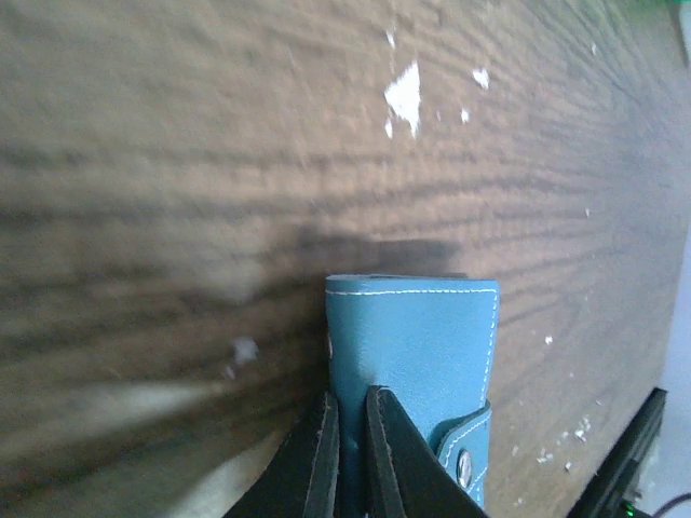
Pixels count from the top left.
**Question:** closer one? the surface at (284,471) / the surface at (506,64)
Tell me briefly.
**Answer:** Should be the surface at (284,471).

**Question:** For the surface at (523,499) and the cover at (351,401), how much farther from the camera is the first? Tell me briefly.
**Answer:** by 148 mm

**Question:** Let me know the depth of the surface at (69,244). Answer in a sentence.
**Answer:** Its depth is about 65 mm.

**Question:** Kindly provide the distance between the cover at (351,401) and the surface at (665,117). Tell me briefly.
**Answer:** Approximately 408 mm.

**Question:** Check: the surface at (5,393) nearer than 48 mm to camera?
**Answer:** No.

